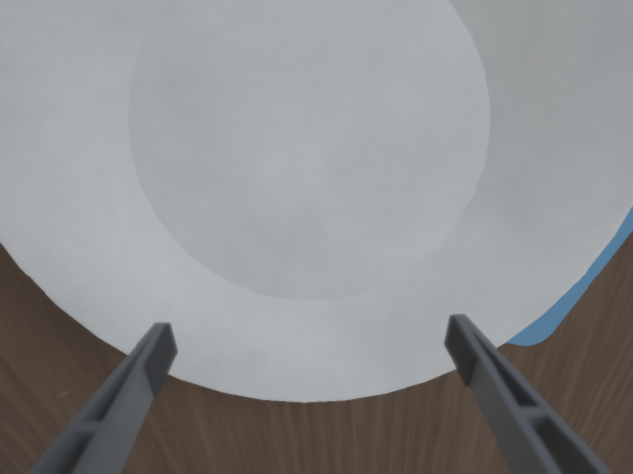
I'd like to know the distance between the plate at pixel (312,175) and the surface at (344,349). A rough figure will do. 10 cm
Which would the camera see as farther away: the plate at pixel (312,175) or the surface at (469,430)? The surface at (469,430)
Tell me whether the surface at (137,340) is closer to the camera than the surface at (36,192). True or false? False
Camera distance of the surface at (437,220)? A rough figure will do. 17 cm
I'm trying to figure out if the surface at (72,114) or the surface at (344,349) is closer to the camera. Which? The surface at (72,114)
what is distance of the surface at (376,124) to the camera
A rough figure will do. 14 cm
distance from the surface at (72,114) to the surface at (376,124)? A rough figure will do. 12 cm
